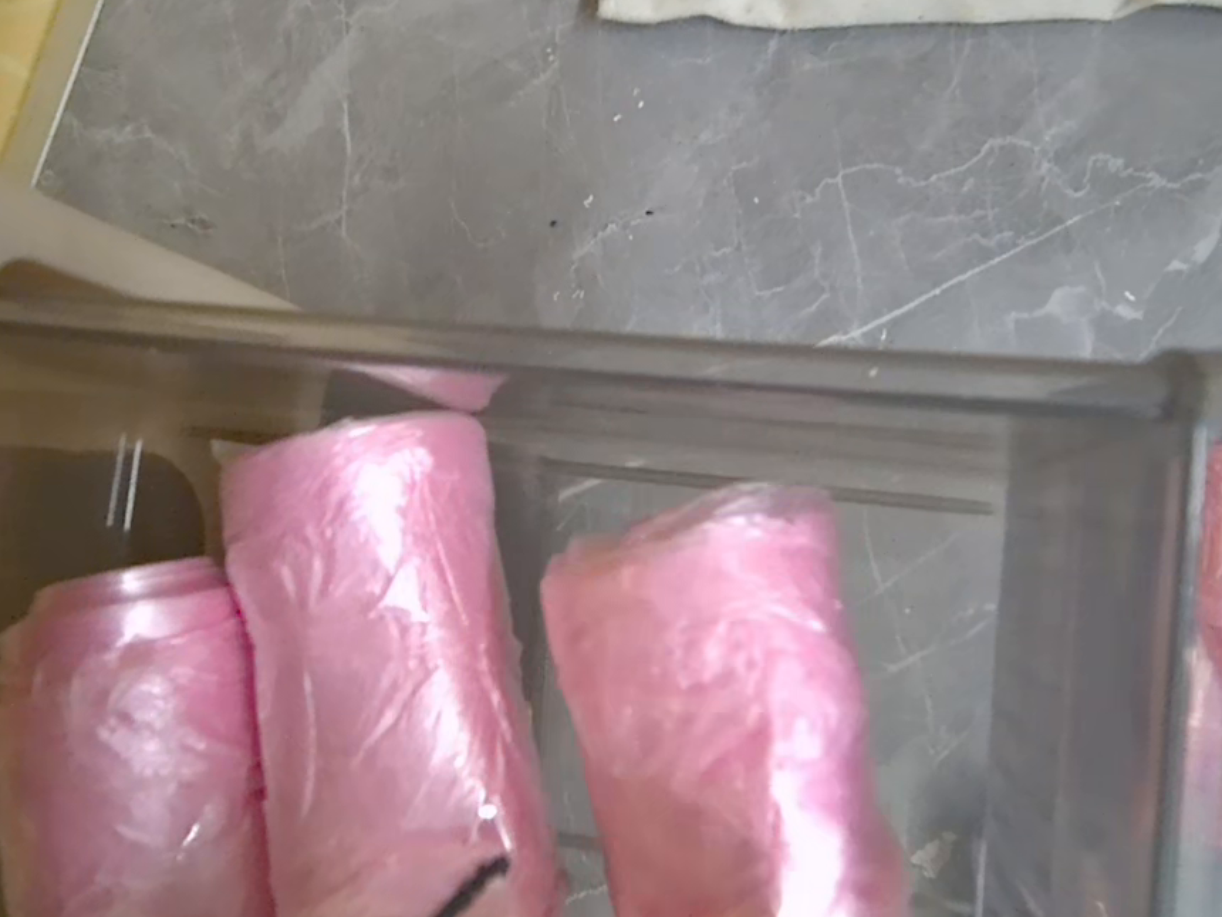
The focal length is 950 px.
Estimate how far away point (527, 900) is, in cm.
12.3
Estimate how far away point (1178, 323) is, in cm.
28.4
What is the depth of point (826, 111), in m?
0.31
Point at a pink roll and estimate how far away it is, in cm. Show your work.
Position in the image: (363, 553)
Edge pixels: (276, 900), (553, 849)
Apparent span = √((553 − 276)² + (900 − 849)²) = 282 px
Real span ≈ 3.6 cm
Distance = focal length × real span ÷ apparent span = 950 × 3.6 ÷ 282 = 12.1 cm
